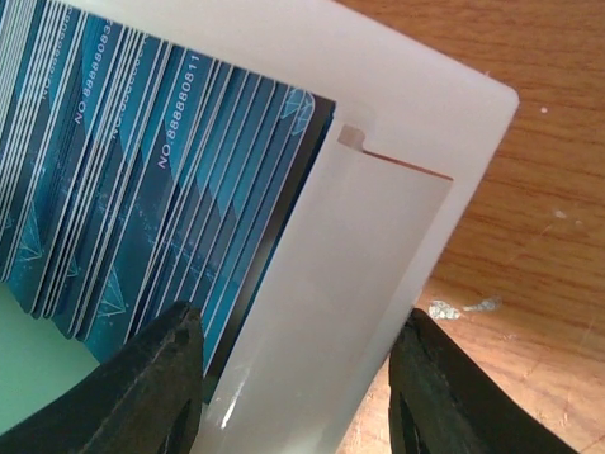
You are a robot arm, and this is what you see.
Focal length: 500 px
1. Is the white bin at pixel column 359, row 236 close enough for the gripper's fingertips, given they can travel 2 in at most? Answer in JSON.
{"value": true}
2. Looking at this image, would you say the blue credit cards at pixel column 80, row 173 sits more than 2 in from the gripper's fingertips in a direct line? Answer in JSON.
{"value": true}
